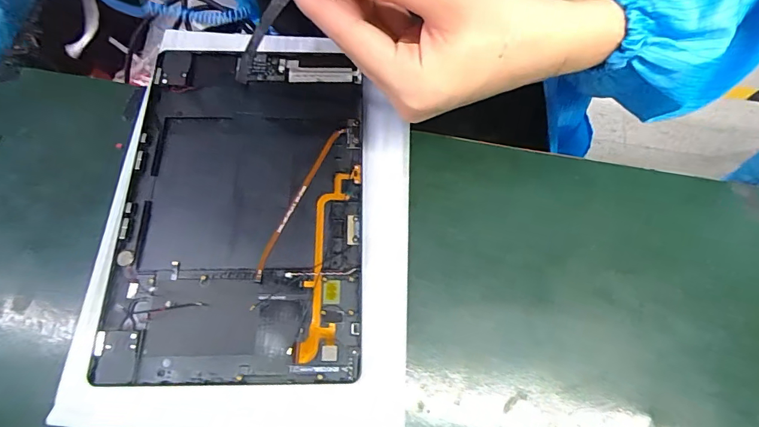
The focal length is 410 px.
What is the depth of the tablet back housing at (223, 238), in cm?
27.5
